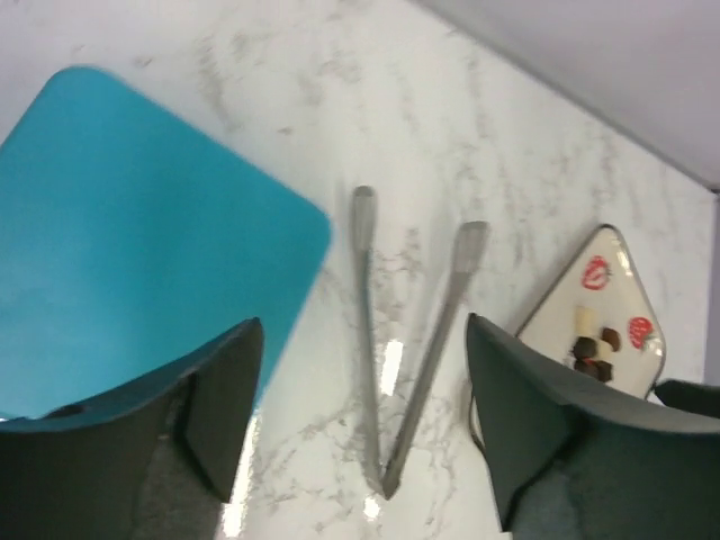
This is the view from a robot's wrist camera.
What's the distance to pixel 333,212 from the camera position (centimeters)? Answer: About 38.3 centimeters from the camera.
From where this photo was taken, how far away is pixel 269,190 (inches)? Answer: About 11.2 inches.
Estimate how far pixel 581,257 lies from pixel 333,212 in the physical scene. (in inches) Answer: About 13.9 inches apart.
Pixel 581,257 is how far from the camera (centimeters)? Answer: Maybe 56.0 centimeters.
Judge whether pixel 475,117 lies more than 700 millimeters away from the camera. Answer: no
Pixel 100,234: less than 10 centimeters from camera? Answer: no
